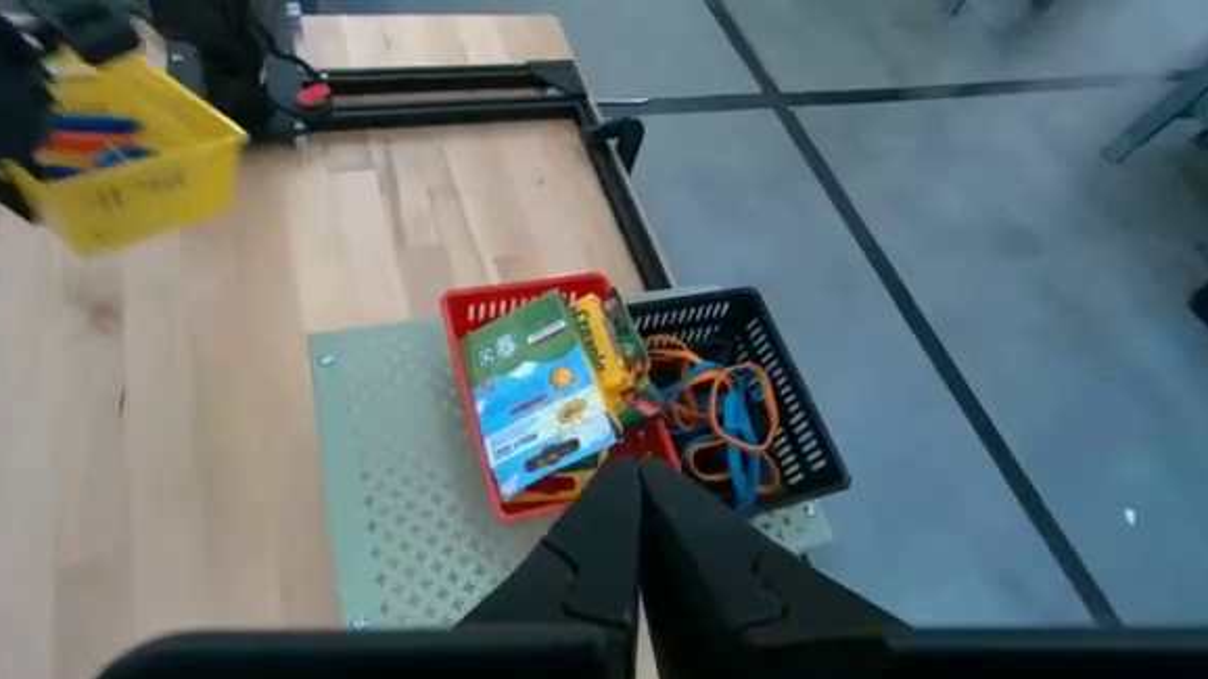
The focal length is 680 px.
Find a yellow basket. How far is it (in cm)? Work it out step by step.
Pixel: (105, 207)
Opposite edges: (68, 241), (181, 86)
Size in pixels = √((181 − 68)² + (241 − 86)²) = 192 px
Actual size ≈ 11.3 cm
Depth = focal length × actual size / size in pixels = 680 × 11.3 / 192 = 40.0 cm
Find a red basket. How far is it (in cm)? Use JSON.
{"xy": [477, 303], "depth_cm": 44.0}
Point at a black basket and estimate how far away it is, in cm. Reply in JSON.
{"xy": [722, 314], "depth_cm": 48.6}
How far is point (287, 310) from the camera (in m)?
0.607
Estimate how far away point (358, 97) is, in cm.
74.4
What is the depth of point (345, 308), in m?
0.619
